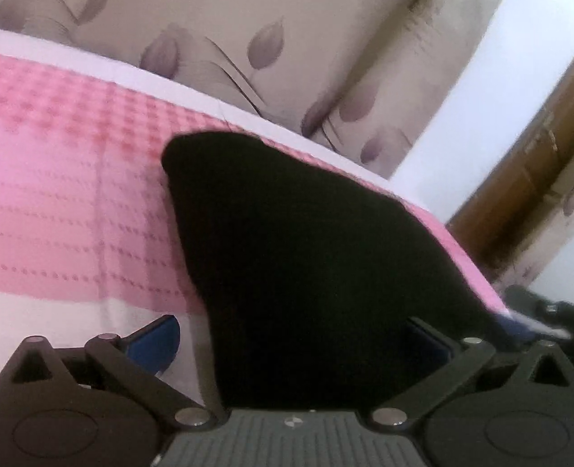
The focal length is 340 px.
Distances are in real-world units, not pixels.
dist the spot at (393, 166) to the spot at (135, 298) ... 66.0 cm.
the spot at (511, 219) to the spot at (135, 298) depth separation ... 97.1 cm.
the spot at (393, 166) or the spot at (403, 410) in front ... The spot at (403, 410).
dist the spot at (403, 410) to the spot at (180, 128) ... 34.3 cm.
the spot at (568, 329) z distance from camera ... 17.7 cm.
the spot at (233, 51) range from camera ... 43.2 cm.
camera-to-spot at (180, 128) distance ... 33.8 cm.
